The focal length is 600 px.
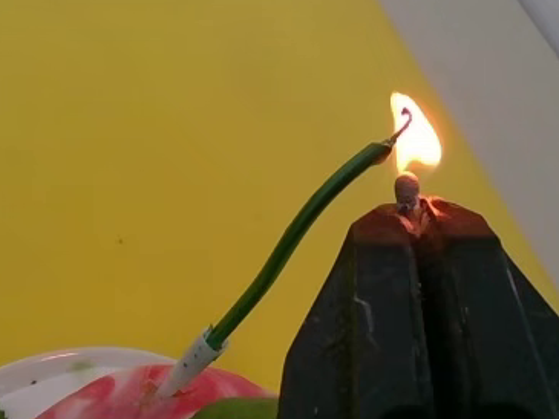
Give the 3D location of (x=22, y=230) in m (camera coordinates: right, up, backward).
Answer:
(-0.093, -0.007, -0.233)

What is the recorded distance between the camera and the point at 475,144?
1.412ft

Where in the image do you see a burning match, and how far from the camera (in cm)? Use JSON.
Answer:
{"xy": [406, 188], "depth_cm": 9.7}

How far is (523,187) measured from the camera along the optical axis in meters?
0.44

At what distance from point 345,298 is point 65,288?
0.591 ft

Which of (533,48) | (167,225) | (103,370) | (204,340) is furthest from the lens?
(533,48)

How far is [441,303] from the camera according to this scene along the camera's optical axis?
0.07m

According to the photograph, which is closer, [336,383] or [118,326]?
[336,383]

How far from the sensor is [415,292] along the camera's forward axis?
0.229ft

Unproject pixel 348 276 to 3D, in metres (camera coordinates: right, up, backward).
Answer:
(0.009, -0.008, -0.075)

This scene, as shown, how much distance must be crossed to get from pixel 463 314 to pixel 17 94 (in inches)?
9.44

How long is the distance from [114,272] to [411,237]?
179 millimetres

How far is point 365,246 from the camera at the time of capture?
0.255 feet

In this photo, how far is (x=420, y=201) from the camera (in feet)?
0.31

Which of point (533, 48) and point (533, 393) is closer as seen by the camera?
point (533, 393)

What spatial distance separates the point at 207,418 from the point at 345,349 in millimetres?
83

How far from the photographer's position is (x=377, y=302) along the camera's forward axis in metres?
0.07

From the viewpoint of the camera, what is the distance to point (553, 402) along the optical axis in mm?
58

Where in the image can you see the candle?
(290, 234)
